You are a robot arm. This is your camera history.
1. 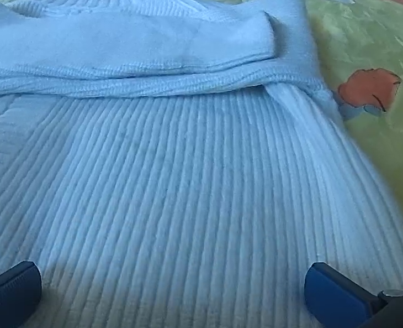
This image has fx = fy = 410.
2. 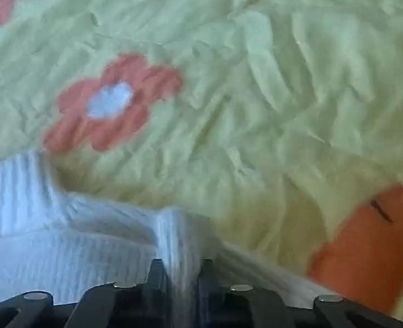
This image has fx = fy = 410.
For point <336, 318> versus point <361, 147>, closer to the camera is point <336, 318>.
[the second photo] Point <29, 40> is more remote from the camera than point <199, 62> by 10 cm.
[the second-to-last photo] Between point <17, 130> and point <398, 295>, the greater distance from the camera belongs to point <17, 130>.
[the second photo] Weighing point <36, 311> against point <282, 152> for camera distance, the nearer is point <36, 311>.
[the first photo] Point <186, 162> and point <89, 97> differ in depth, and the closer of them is point <186, 162>.
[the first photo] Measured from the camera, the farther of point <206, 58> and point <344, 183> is point <206, 58>.
